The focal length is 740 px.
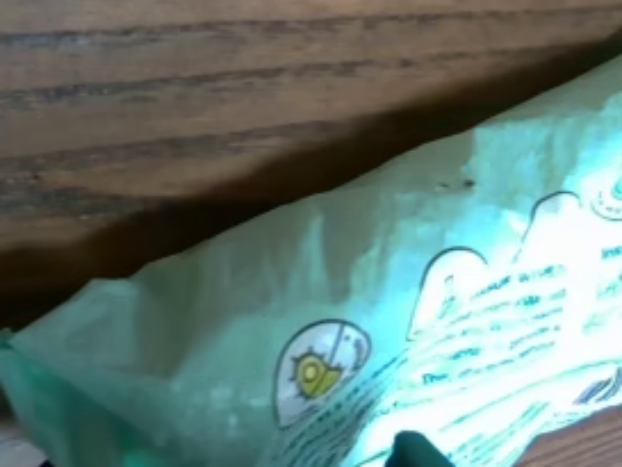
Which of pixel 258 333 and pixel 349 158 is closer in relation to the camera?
pixel 258 333

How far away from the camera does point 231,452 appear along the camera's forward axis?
0.078 meters

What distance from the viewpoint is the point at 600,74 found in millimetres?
114

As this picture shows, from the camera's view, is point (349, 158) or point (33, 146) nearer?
point (33, 146)

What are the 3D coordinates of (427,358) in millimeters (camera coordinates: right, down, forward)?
(14, 16, 95)

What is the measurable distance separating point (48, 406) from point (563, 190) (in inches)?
2.76

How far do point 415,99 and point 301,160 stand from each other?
0.020 metres

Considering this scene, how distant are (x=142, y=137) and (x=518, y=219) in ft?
0.160

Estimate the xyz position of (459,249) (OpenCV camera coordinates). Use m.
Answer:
(0.018, 0.002, 0.093)

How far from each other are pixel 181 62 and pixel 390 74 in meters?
0.032

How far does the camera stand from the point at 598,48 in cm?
12.5

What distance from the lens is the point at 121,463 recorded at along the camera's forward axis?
0.079 metres

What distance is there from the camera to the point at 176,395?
75mm

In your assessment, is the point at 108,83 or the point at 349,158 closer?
the point at 108,83

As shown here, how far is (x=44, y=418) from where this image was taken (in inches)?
2.94

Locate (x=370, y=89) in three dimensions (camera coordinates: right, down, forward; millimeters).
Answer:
(8, -20, 101)

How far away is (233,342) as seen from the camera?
0.078 m

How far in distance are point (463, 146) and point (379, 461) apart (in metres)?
0.042

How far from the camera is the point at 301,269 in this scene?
83 millimetres

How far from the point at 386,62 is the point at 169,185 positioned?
3.4cm

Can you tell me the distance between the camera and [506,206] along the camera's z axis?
97 millimetres
